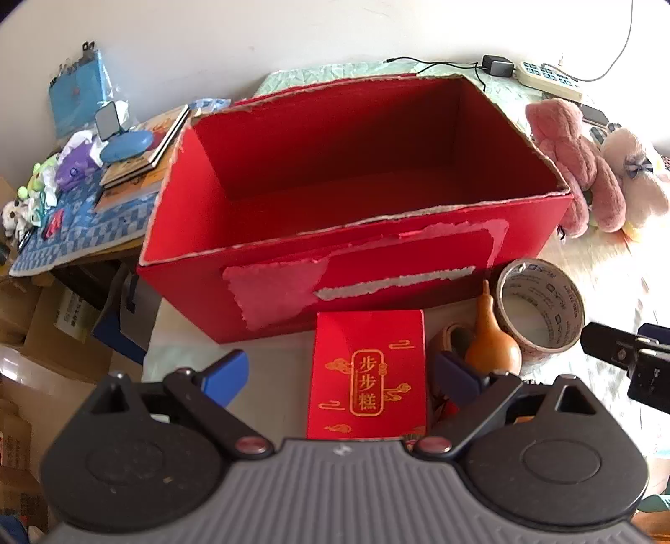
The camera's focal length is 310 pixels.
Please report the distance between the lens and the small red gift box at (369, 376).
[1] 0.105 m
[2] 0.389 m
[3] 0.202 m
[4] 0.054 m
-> 3
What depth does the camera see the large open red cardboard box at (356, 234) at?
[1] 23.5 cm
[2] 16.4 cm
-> 2
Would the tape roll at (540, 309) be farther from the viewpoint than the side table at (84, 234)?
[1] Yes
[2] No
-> 2
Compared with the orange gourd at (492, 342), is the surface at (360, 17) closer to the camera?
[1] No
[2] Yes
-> 1
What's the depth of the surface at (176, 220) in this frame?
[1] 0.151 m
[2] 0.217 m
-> 2
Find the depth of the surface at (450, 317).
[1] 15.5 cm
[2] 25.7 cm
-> 2
